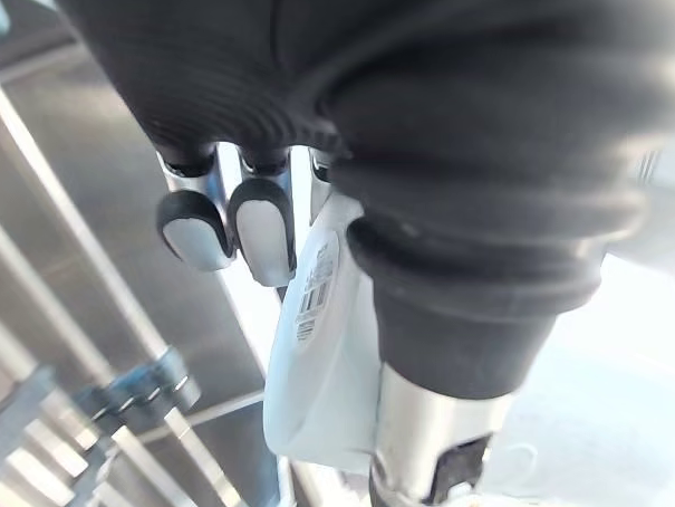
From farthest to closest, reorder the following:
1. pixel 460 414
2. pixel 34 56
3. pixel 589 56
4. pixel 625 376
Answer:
pixel 34 56 → pixel 625 376 → pixel 460 414 → pixel 589 56

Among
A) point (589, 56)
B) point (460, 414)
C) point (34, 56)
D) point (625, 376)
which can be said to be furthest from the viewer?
point (34, 56)

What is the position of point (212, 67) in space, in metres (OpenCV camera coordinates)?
(-0.022, -0.033, 0.063)

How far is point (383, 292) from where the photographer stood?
2.59 inches

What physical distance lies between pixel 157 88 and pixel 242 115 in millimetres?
17

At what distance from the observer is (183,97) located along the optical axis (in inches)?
2.84

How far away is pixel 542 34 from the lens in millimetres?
44

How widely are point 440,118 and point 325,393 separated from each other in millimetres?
68

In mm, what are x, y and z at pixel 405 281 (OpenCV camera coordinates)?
(12, 5, 61)

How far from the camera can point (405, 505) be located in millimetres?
85

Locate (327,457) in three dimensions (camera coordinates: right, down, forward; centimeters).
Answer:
(-0.3, 5.8, 9.3)

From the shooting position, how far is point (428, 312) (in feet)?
0.199

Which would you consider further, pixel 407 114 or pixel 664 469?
pixel 664 469

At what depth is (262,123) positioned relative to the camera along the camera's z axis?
7.5cm

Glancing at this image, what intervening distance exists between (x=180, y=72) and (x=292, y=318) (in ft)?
0.244

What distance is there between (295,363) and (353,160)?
6.6cm

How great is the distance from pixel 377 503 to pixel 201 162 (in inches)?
4.31

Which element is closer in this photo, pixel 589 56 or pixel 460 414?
pixel 589 56

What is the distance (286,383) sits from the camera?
0.342 ft

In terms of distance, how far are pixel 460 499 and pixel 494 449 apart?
0.053ft

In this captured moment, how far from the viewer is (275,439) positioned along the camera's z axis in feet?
0.327

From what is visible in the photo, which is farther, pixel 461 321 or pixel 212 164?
pixel 212 164

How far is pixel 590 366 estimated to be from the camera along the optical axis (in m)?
0.090
